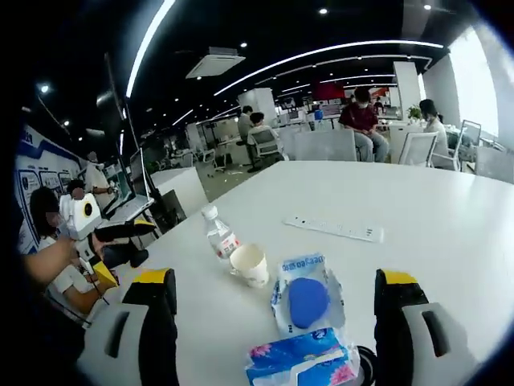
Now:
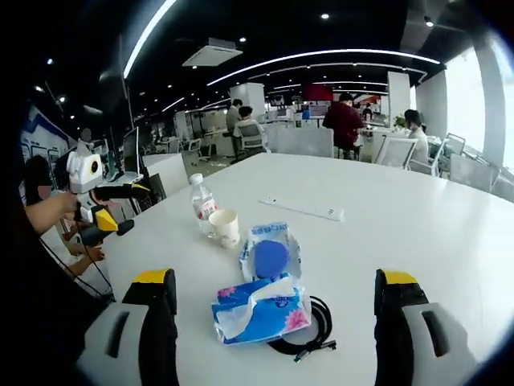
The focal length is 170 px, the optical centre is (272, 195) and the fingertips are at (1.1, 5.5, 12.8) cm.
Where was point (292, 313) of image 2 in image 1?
[338, 369]
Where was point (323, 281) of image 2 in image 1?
[367, 323]
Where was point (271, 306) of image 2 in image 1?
[316, 367]
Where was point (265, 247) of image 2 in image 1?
[300, 287]
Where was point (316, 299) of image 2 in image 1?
[364, 348]
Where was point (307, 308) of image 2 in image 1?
[354, 363]
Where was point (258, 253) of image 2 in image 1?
[292, 295]
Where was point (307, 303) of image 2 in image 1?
[356, 359]
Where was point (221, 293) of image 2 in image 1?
[254, 353]
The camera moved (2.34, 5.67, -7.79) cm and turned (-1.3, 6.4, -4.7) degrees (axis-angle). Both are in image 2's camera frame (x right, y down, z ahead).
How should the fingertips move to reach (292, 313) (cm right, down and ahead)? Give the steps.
Same point in image 1: (338, 369)
Lens distortion: too large to triangulate
Depth: about 20.7 cm
Right of the camera: about 3.0 cm
Down from the camera: about 17.4 cm
Offset = (right, down, depth) - fingertips = (3.0, 17.4, 20.7) - (1.1, 5.5, 12.8) = (1.9, 11.9, 7.9) cm
Between the fingers? no
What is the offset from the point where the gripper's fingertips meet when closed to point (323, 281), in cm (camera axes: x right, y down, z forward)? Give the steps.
Same point in image 1: (367, 323)
Lens distortion: too large to triangulate
Depth: about 29.6 cm
Right of the camera: about 10.1 cm
Down from the camera: about 17.1 cm
Offset = (right, down, depth) - fingertips = (10.1, 17.1, 29.6) - (1.1, 5.5, 12.8) = (9.0, 11.6, 16.8) cm
Between the fingers? no
